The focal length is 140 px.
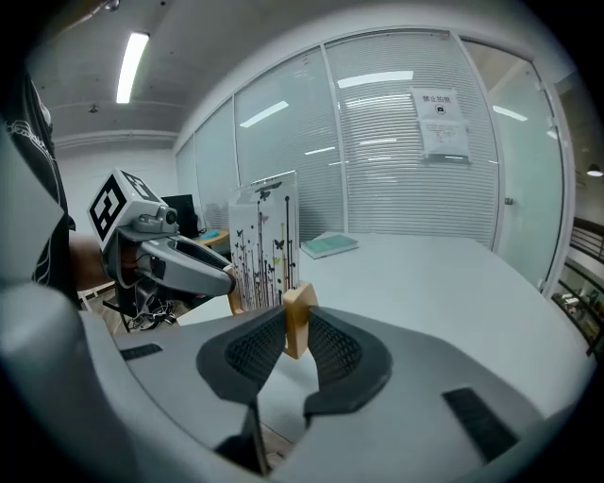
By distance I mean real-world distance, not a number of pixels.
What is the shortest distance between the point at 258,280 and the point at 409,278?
0.475 m

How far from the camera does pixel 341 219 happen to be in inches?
40.30

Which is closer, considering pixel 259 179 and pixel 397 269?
pixel 397 269

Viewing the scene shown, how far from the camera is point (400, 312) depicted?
269 millimetres

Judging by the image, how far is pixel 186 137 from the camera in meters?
1.857

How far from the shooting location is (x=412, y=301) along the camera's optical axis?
0.952ft

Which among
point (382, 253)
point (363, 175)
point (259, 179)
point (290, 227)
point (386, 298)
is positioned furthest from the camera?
point (259, 179)

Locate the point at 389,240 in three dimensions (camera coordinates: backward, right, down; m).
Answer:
(-0.740, 0.513, 0.018)

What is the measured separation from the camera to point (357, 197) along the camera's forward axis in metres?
0.921

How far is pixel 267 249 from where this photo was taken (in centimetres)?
12.2

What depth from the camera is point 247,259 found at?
126mm

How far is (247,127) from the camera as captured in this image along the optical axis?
47.05 inches

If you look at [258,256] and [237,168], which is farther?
[237,168]

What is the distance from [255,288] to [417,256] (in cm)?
66.4

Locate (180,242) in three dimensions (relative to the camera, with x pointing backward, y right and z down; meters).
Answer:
(-0.155, -0.157, 0.008)

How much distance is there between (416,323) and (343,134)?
3.570 feet

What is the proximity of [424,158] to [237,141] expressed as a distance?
1676mm

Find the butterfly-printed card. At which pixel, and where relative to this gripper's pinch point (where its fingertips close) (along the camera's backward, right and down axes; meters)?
(264, 240), offset (-0.017, -0.024, -0.050)
